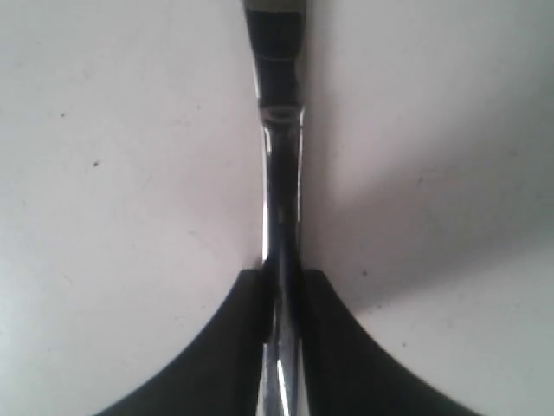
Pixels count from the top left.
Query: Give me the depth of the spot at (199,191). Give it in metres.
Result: About 0.097 metres from the camera.
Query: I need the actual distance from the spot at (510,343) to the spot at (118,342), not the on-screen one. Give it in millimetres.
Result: Around 100 millimetres.
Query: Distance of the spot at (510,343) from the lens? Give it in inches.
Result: 4.1 inches from the camera.
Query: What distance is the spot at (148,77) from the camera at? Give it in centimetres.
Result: 8.8 centimetres or so.
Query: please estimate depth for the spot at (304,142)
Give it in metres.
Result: Roughly 0.092 metres from the viewpoint.
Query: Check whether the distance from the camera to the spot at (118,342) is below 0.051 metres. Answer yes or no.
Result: no
